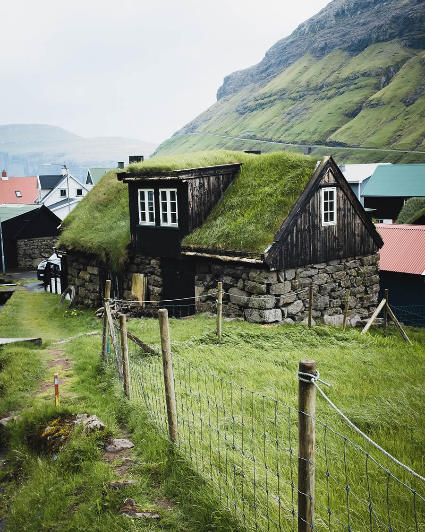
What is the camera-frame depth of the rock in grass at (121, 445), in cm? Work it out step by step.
Opposite edges: (105, 450), (132, 442)
Actual size parallel to the image plane ≈ 37.3 cm
Size in the image = sqrt((132 - 105)^2 + (450 - 442)^2) = 28 px
Focal length ≈ 480 px
Depth = focal length * actual size / size in the image = 480 * 37.3 / 28 = 639.4 cm
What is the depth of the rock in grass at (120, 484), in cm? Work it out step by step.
Opposite edges: (107, 486), (136, 482)
Actual size parallel to the image plane ≈ 33.1 cm
Size in the image = sqrt((136 - 107)^2 + (486 - 482)^2) = 29 px
Depth = focal length * actual size / size in the image = 480 * 33.1 / 29 = 547.9 cm
